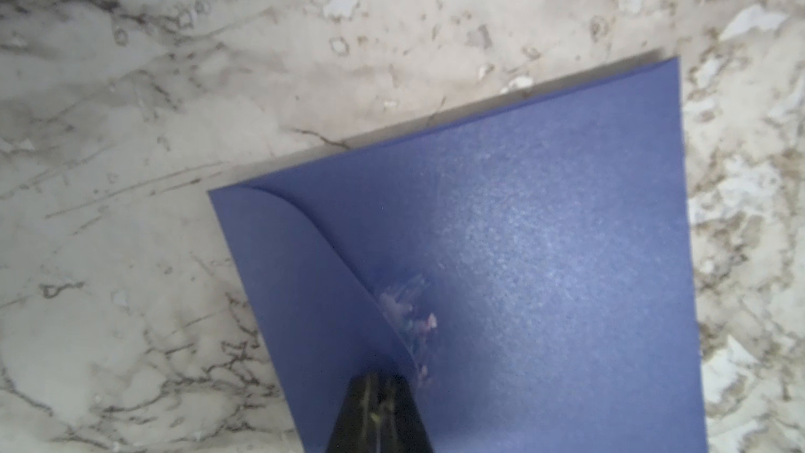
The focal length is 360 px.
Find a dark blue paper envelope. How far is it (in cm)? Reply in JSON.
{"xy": [472, 255], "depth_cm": 8.9}
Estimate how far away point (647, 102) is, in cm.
8.3
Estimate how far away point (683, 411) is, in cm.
9.9
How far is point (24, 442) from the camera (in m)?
0.10
